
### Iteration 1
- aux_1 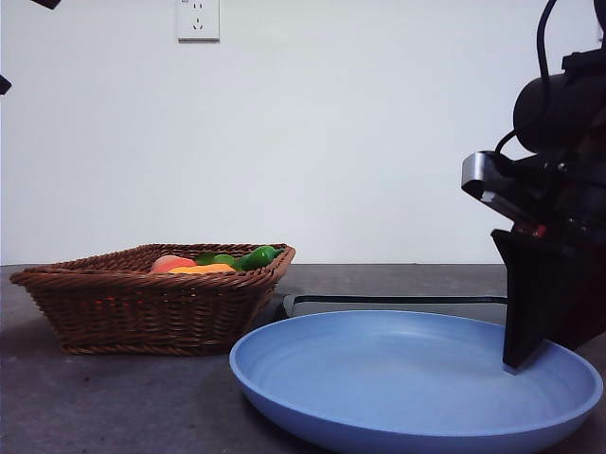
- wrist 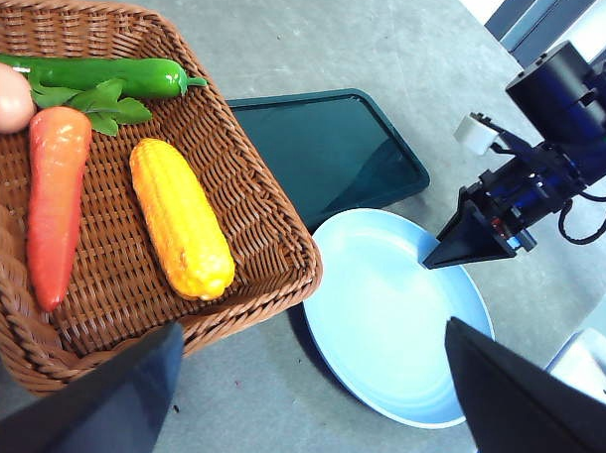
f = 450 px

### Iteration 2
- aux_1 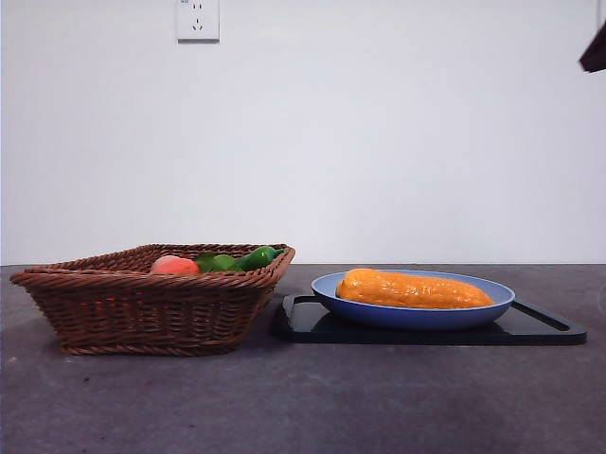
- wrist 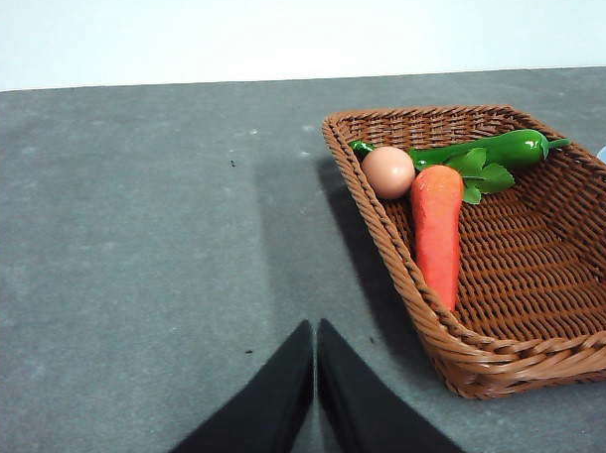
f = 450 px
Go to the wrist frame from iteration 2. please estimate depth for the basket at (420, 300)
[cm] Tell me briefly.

It's 21.0 centimeters away.

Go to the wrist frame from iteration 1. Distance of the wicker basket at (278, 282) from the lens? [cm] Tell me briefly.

Around 32.0 centimeters.

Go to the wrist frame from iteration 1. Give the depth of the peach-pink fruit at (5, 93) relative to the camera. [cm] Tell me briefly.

Estimated at 30.5 centimeters.

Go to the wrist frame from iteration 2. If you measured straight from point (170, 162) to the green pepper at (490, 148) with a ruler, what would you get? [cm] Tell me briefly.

I'd say 30.5 centimeters.

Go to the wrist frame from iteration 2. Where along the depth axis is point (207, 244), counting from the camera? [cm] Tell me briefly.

Estimated at 35.1 centimeters.

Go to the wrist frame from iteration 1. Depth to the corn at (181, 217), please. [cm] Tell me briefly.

It's about 30.7 centimeters away.

